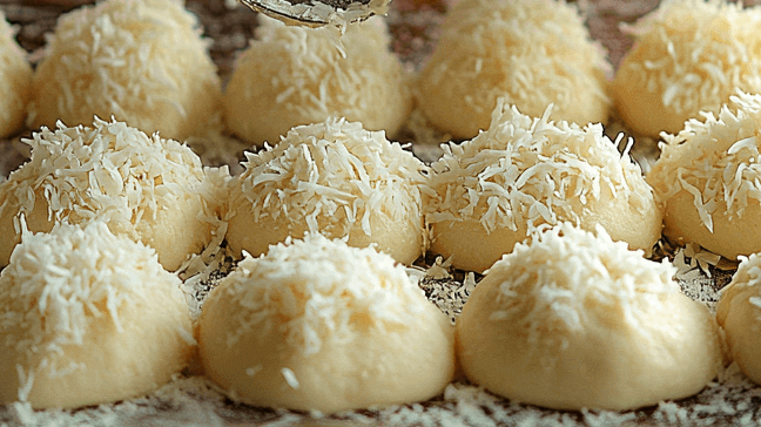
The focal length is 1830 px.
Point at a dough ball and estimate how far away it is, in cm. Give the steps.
Location: (325, 331)
Edge pixels: (199, 318), (455, 347)
Apparent span = √((455 - 199)² + (347 - 318)²) = 258 px
Real span ≈ 6.7 cm
Distance = focal length · real span / apparent span = 1830 · 6.7 / 258 = 47.5 cm
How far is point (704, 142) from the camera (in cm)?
55.5
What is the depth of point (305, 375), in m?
0.471
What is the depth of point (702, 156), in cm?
55.3
